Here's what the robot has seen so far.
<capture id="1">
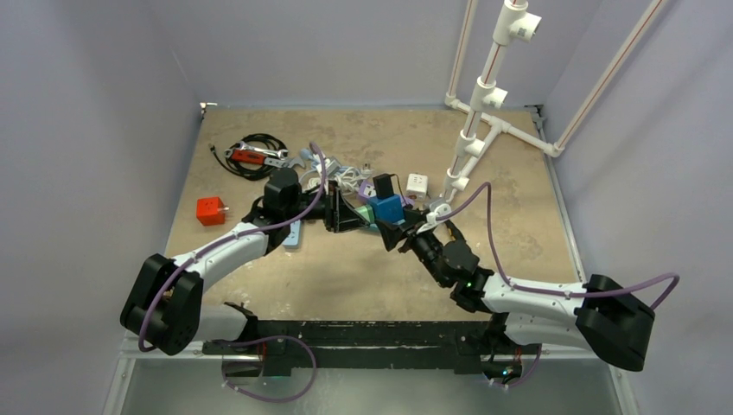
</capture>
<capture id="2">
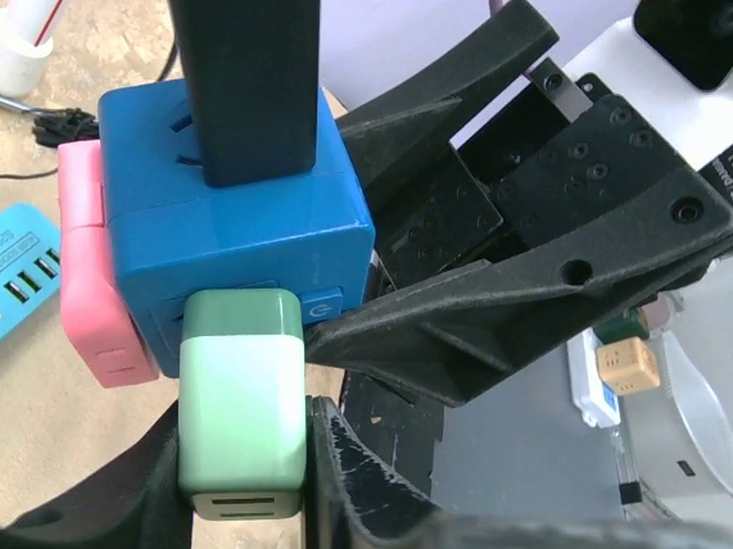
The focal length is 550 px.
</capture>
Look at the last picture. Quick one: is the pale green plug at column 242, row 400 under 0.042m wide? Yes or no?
Yes
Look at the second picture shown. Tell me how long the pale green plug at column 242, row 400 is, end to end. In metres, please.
0.052
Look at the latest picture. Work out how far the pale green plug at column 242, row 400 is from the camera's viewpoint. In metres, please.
0.117
